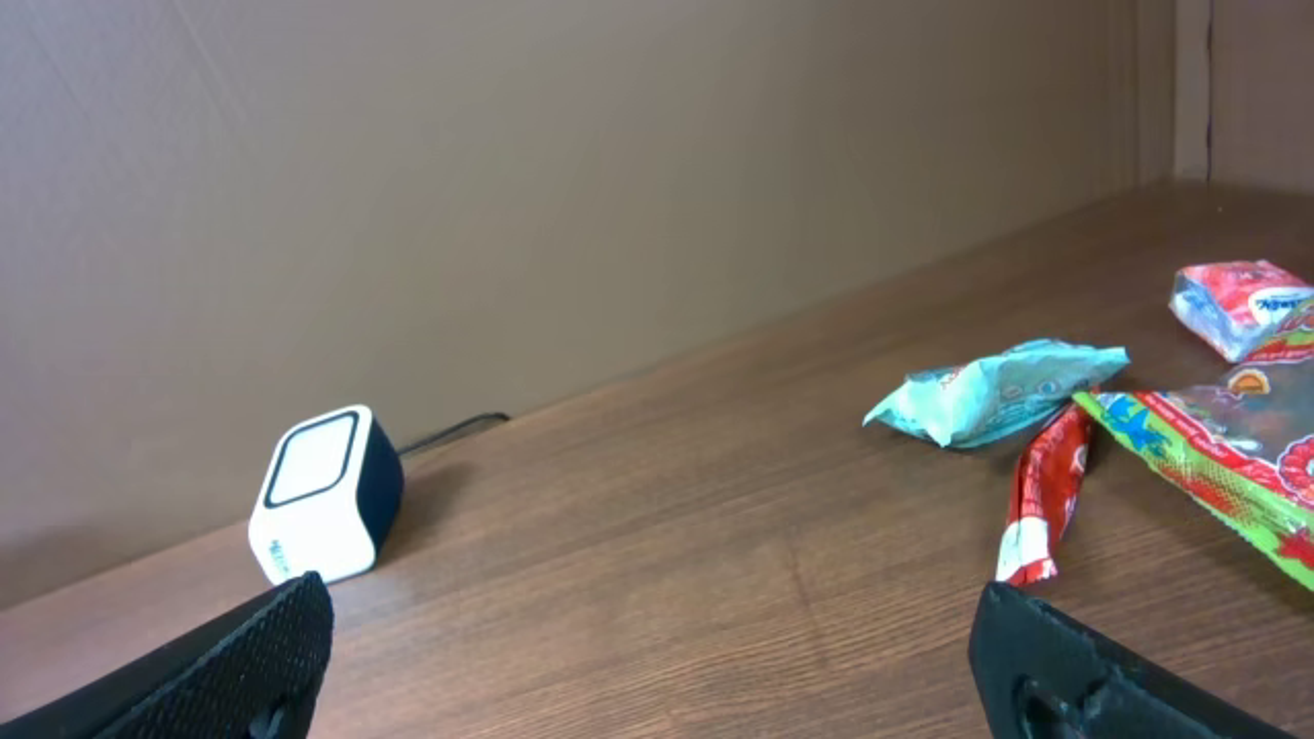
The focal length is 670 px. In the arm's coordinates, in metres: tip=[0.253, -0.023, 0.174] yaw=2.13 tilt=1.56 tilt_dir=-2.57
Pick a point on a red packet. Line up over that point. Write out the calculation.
Red packet: at (1052, 464)
Going straight down, the gripper lands: below the image
Offset right in the image ~ 0.151 m
Offset up in the image ~ 0.213 m
Image right, in the arm's axes = (cos(yaw), sin(yaw)) = (cos(2.13), sin(2.13)) = (-0.531, 0.848)
Image up, in the arm's axes = (-sin(yaw), cos(yaw)) = (-0.848, -0.531)
Move = offset right * image right + offset up * image up = 0.151 * (-0.531, 0.848) + 0.213 * (-0.848, -0.531) = (-0.261, 0.015) m
New position = tip + move = (0.253, -0.023) + (-0.261, 0.015) = (-0.008, -0.008) m
Length of the move = sqrt((-0.261)**2 + 0.015**2) = 0.261 m
Lined up before the move (within 0.02 m)? 0.261 >= 0.02, so no
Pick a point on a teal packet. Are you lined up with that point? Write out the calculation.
Teal packet: at (970, 403)
Going straight down, the gripper lands: below the image
Offset right in the image ~ 0.127 m
Offset up in the image ~ 0.246 m
Image right, in the arm's axes = (cos(yaw), sin(yaw)) = (cos(2.13), sin(2.13)) = (-0.531, 0.848)
Image up, in the arm's axes = (-sin(yaw), cos(yaw)) = (-0.848, -0.531)
Move = offset right * image right + offset up * image up = 0.127 * (-0.531, 0.848) + 0.246 * (-0.848, -0.531) = (-0.276, -0.023) m
New position = tip + move = (0.253, -0.023) + (-0.276, -0.023) = (-0.023, -0.046) m
Length of the move = sqrt((-0.276)**2 + (-0.023)**2) = 0.277 m
Lined up (within 0.02 m)? 0.277 >= 0.02, so no
